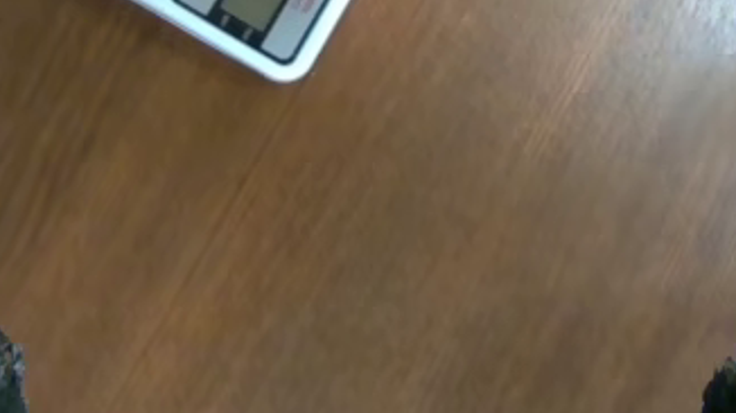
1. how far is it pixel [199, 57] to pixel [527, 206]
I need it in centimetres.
approx 15.3cm
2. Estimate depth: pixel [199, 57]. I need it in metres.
About 0.306m.
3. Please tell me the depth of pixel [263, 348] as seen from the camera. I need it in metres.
Somewhere near 0.305m.
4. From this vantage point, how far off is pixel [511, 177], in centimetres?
I'd estimate 31.6cm.
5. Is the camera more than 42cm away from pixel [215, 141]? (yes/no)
No
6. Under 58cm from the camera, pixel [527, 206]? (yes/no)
Yes
